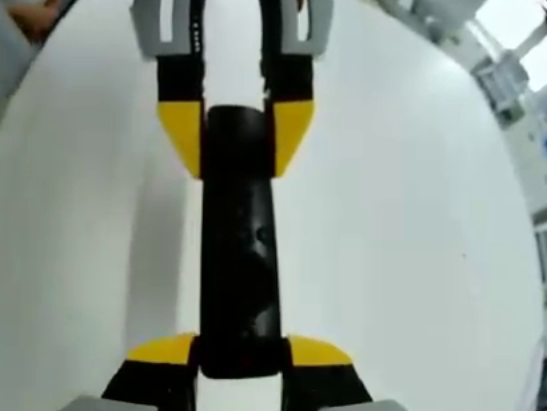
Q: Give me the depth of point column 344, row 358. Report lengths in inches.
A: It's 3in away.
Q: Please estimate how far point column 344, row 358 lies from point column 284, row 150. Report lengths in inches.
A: Around 4in, point to point.
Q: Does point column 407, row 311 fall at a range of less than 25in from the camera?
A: Yes.
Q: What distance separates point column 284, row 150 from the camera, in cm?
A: It's roughly 16cm from the lens.
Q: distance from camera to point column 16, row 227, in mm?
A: Its depth is about 163mm.
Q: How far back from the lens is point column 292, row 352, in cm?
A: I'd say 9cm.
